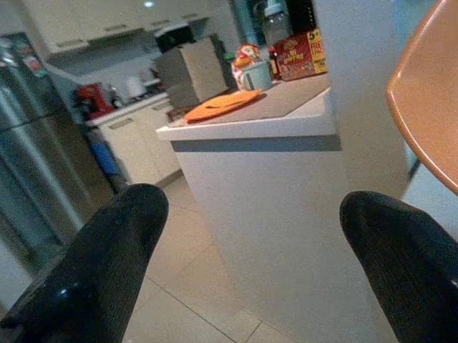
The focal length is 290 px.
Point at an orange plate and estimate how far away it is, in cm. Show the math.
Pixel: (220, 105)
Endpoints: (184, 117), (261, 91)
Apparent size = √((261 − 184)² + (117 − 91)²) = 81 px
True size ≈ 21.4 cm
Depth = focal length × true size / apparent size = 290 × 21.4 / 81 = 76.6 cm
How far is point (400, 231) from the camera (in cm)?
7.2
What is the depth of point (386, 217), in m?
0.079
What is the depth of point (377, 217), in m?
0.083
